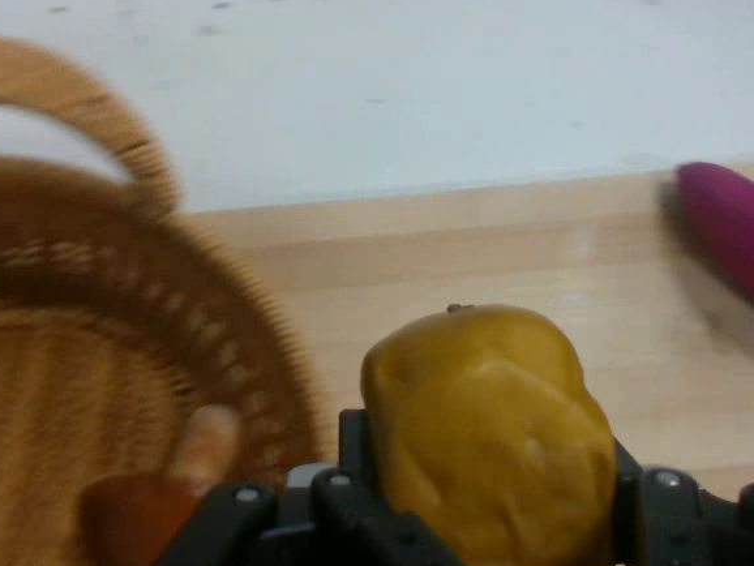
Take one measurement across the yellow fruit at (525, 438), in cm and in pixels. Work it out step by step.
Real span ≈ 4.3 cm
Opposite edges: (374, 447), (611, 433)
Span in pixels = √((611 − 374)² + (447 − 433)²) = 237 px
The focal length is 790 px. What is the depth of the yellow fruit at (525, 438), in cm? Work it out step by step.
Depth = focal length × real span / span in pixels = 790 × 4.3 / 237 = 14.3 cm
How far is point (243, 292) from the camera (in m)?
0.287
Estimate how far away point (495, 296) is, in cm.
36.5
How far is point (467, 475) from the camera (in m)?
0.138
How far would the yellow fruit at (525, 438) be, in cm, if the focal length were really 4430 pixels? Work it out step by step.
Depth = focal length × real span / span in pixels = 4430 × 4.3 / 237 = 80.4 cm
